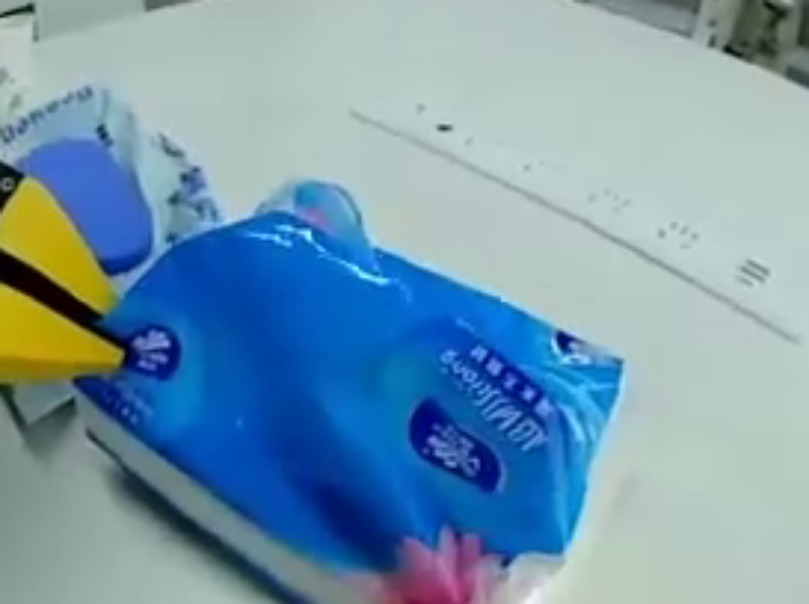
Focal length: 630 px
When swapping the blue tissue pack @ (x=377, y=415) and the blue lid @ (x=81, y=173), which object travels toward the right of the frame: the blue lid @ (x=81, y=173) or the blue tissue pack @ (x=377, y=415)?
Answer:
The blue lid
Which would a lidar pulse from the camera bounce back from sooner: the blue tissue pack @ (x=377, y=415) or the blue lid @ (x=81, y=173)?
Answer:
The blue tissue pack
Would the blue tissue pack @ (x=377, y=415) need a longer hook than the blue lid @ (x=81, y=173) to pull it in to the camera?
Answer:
No
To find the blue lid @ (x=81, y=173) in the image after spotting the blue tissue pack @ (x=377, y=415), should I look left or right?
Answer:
Left
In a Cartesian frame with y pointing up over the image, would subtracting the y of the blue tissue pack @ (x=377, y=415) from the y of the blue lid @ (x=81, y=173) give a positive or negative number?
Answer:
Positive
